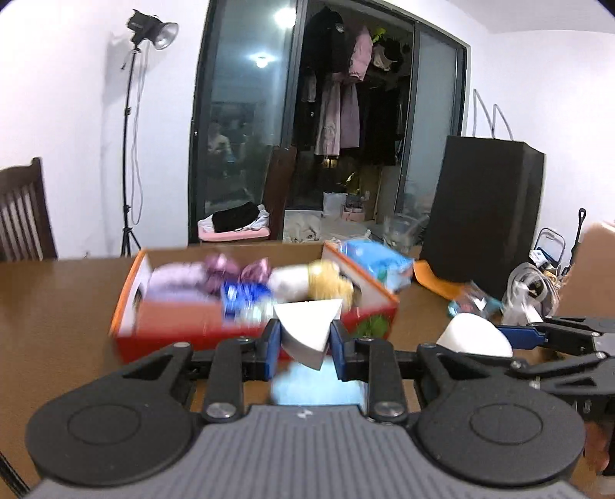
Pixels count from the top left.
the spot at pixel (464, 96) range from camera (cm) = 211.6
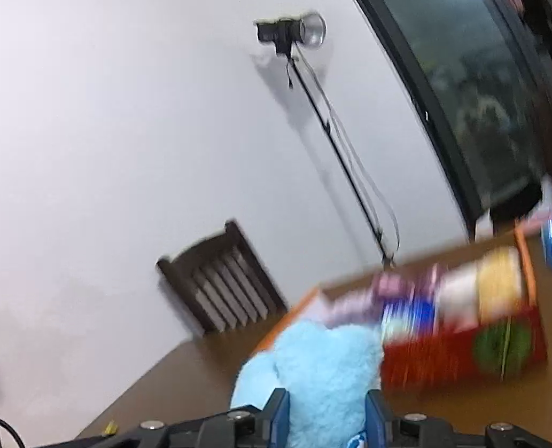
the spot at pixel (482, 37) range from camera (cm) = 162.3
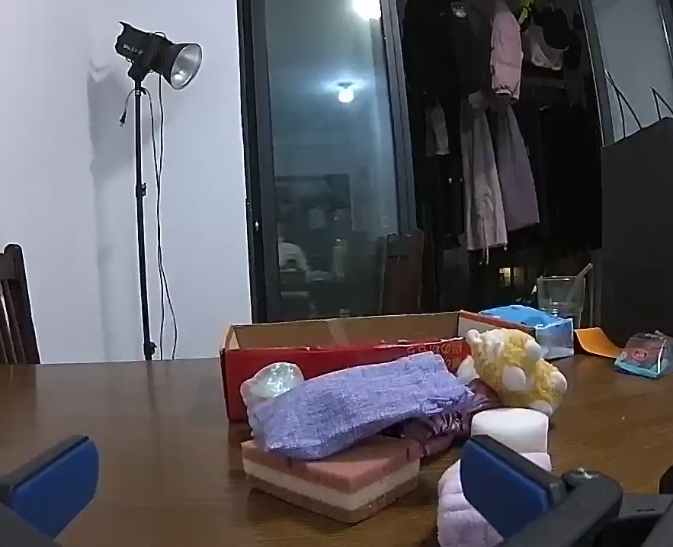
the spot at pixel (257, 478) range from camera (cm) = 36.4
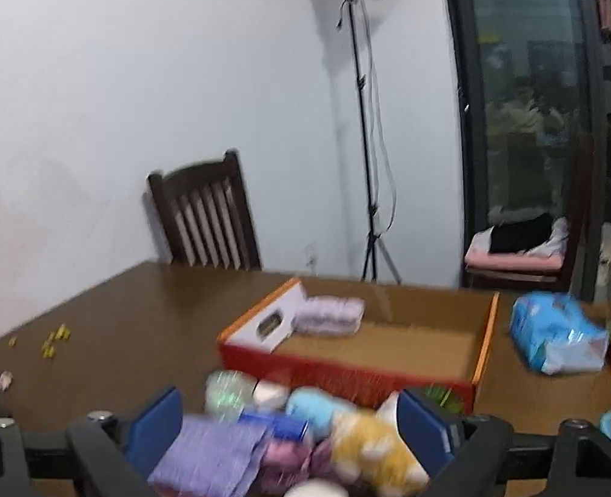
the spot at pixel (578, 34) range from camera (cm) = 157.6
